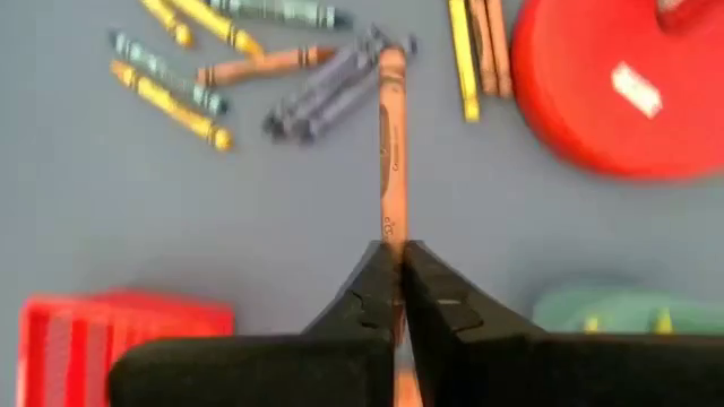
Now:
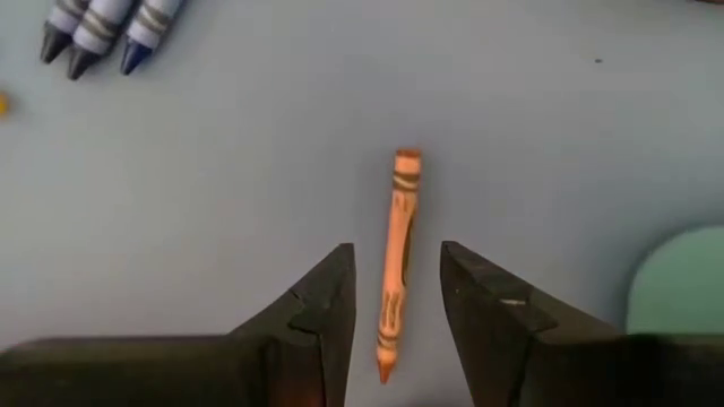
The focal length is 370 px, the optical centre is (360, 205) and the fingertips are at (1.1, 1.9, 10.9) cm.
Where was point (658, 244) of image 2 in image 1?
[551, 288]
